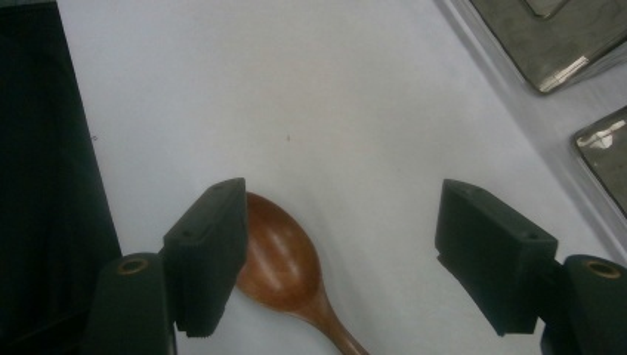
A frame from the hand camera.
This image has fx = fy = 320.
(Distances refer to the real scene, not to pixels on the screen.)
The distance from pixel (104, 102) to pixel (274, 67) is 10.2 centimeters.
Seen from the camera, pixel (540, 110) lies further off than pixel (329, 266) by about 3.9 centimeters.
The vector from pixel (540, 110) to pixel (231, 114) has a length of 19.6 centimeters.
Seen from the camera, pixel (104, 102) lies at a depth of 18.5 centimeters.
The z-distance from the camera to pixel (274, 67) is 20.2 centimeters.
